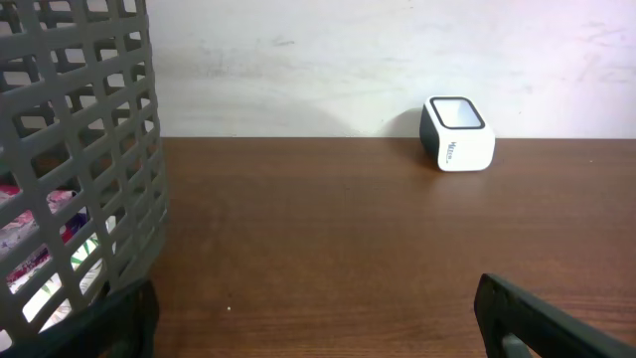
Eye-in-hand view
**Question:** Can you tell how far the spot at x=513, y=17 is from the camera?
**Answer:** 53.3 cm

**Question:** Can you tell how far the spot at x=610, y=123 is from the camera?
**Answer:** 63.0 cm

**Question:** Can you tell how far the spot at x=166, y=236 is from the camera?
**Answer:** 37.7 cm

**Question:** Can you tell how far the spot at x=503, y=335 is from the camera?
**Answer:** 8.0 cm

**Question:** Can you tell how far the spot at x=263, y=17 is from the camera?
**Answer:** 53.0 cm

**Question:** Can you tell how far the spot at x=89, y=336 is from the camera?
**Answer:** 7.1 cm

